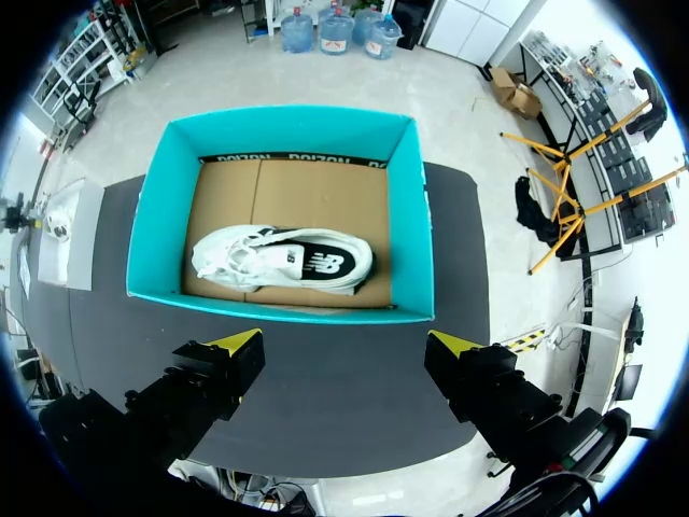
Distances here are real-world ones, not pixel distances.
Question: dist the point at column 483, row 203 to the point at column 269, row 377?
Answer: 1.60 m.

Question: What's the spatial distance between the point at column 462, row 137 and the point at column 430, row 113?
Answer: 0.31 m.

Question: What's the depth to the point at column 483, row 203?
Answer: 1.36 m.

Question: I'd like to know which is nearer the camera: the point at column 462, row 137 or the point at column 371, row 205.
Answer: The point at column 371, row 205.

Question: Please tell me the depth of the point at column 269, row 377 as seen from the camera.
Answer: 0.35 m.

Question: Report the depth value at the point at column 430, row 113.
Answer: 1.44 m.

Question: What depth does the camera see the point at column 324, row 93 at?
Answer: 1.37 m.

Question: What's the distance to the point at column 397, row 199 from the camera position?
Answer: 0.37 m.

